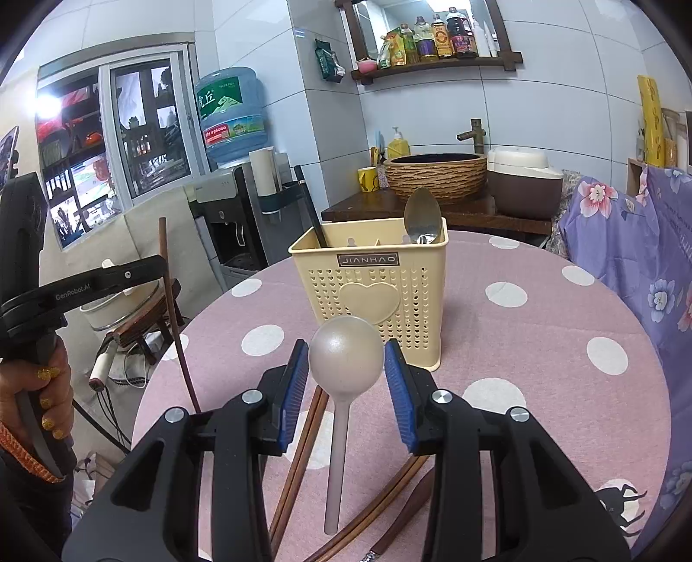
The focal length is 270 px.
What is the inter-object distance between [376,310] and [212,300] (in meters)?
1.108

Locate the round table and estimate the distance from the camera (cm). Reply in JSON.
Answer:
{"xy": [541, 346], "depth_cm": 25.6}

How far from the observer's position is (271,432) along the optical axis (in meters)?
0.066

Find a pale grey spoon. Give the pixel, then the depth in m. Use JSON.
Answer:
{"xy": [346, 350], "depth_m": 0.115}

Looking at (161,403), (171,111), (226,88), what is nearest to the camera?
(161,403)

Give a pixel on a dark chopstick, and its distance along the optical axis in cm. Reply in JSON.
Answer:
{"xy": [309, 202], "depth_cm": 28.0}

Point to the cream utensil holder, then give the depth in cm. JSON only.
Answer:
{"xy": [376, 293], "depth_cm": 23.5}

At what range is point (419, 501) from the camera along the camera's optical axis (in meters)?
0.147

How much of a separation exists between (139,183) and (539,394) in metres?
1.349

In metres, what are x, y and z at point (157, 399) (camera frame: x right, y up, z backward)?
(-0.274, -0.174, -0.283)

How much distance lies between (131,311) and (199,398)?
1.421 ft

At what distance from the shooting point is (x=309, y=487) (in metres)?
0.179

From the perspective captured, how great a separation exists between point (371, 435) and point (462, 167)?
0.746m

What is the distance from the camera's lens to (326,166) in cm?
96.8

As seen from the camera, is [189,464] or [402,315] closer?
[189,464]

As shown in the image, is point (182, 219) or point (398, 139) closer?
point (182, 219)

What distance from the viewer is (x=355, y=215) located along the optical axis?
2.948 ft

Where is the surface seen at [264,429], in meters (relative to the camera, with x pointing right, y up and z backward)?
(-0.024, -0.044, -0.067)

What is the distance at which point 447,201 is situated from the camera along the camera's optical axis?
77.0cm

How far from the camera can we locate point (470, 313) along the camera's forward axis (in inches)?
13.45

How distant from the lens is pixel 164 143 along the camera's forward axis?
0.873m

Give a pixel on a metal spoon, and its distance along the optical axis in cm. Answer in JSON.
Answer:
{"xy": [423, 220], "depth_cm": 24.5}
